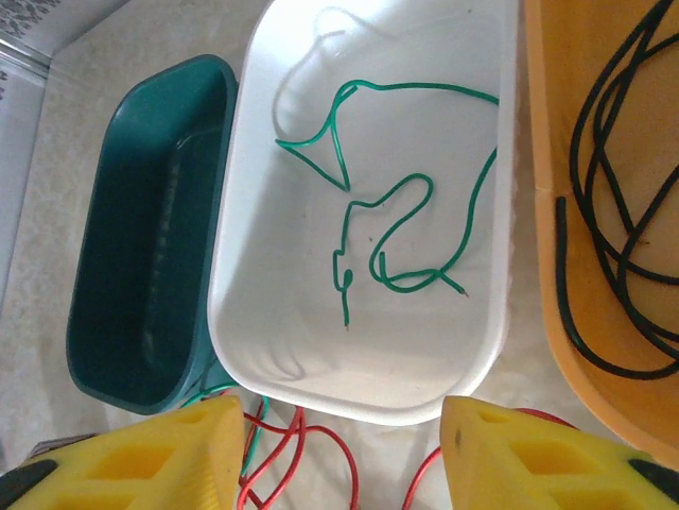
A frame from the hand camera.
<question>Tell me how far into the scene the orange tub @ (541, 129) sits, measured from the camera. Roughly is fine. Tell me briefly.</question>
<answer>Estimated at 152 millimeters.</answer>
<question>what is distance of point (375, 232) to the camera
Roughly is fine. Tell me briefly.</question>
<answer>The camera is 259 millimeters from point (375, 232).</answer>
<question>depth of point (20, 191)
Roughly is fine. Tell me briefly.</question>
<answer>Approximately 668 millimeters.</answer>
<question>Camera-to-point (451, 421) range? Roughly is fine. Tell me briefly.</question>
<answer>The depth is 86 millimeters.</answer>
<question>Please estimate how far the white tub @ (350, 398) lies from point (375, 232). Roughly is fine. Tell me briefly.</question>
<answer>Around 110 millimeters.</answer>
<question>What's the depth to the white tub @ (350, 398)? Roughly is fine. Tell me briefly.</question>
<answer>Somewhere near 185 millimeters.</answer>
